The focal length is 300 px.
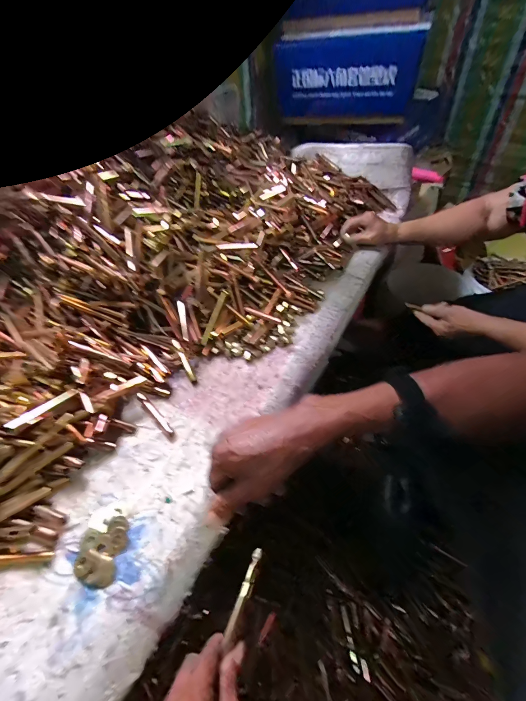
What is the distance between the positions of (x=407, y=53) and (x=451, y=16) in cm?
59.2

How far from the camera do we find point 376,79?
0.82m

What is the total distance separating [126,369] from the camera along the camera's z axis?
462 millimetres

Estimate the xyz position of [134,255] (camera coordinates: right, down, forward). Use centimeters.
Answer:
(-21.6, -16.0, 50.7)

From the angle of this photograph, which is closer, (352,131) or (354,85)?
(354,85)

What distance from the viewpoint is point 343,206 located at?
72.9cm

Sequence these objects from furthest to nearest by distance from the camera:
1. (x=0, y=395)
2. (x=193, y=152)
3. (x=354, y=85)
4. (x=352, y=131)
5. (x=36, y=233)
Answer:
1. (x=352, y=131)
2. (x=354, y=85)
3. (x=193, y=152)
4. (x=36, y=233)
5. (x=0, y=395)

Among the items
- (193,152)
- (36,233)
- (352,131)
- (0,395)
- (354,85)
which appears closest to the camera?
(0,395)

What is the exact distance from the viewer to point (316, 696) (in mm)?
466

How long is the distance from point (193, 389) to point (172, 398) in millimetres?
34

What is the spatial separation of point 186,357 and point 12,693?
38.0 cm

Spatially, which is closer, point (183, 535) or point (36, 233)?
point (183, 535)

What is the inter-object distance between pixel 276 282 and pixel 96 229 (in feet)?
1.05

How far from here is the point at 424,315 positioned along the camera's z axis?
59.4 centimetres

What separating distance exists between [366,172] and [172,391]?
77.6 centimetres

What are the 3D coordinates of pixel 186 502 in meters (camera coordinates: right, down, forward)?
(-0.089, 0.176, 0.350)

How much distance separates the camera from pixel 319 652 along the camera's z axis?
489 millimetres

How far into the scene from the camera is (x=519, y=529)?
34.0cm

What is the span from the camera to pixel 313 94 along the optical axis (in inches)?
35.29

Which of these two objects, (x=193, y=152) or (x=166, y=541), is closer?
(x=166, y=541)

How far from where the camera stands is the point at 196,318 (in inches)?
20.93

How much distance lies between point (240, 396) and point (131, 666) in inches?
11.39

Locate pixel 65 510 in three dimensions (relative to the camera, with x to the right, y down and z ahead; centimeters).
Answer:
(-23.2, 18.9, 35.6)
